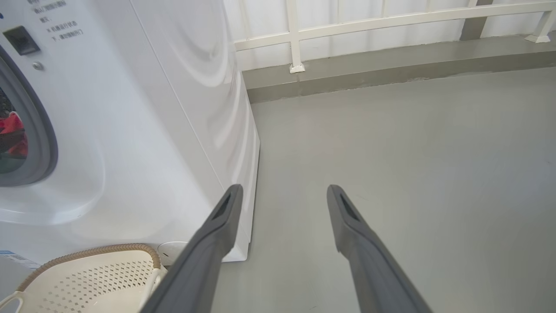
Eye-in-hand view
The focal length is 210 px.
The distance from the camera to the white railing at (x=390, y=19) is 34 inches.
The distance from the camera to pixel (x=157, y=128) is 8 inches.
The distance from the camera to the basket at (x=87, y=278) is 16 inches.
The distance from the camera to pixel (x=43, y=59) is 7 inches.
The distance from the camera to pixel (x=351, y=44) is 39 inches.
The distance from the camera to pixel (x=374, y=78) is 34 inches.
